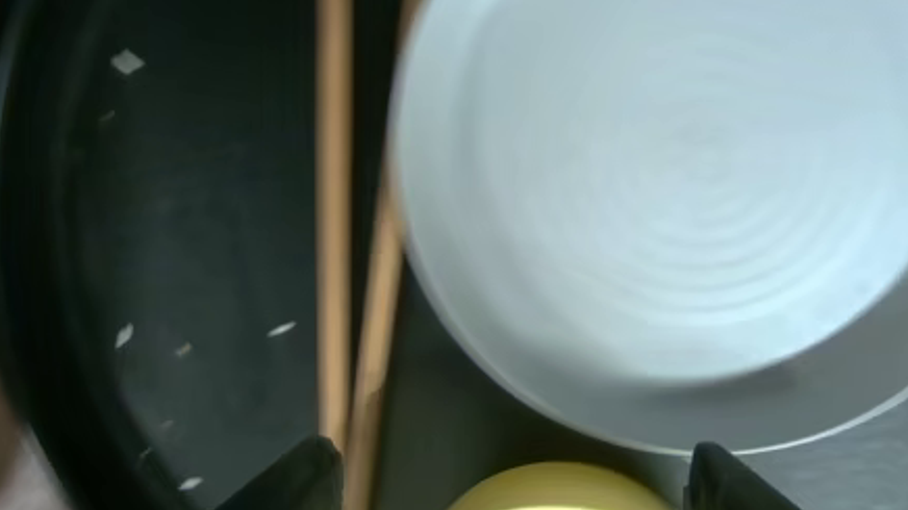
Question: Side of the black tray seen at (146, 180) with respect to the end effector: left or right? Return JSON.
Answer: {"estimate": "left"}

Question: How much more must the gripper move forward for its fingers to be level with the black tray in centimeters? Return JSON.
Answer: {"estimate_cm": 14.2}

